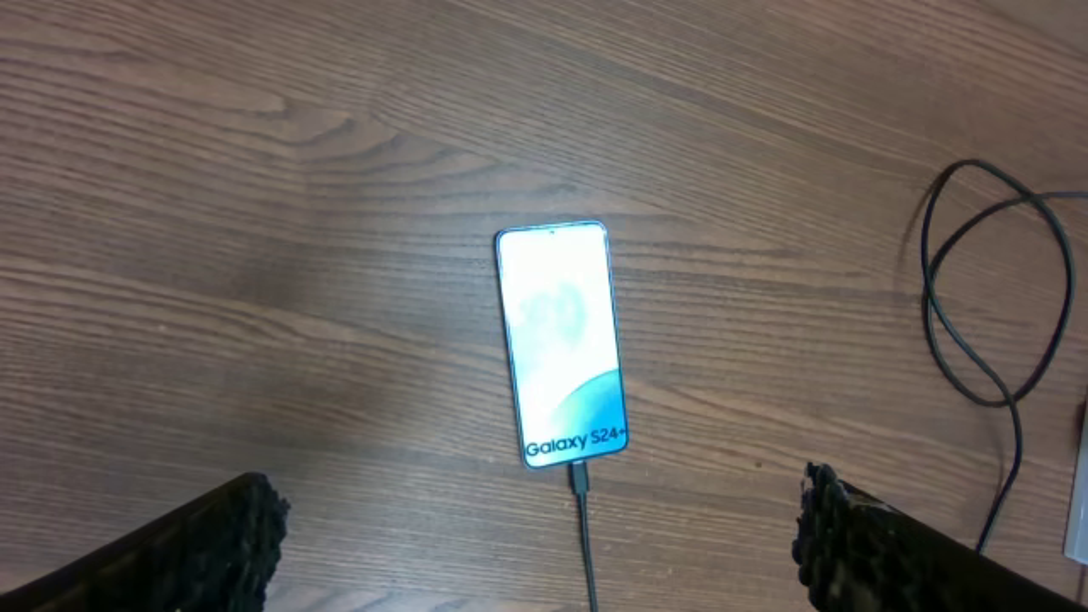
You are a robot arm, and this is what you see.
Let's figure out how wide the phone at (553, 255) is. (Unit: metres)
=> around 0.075 metres
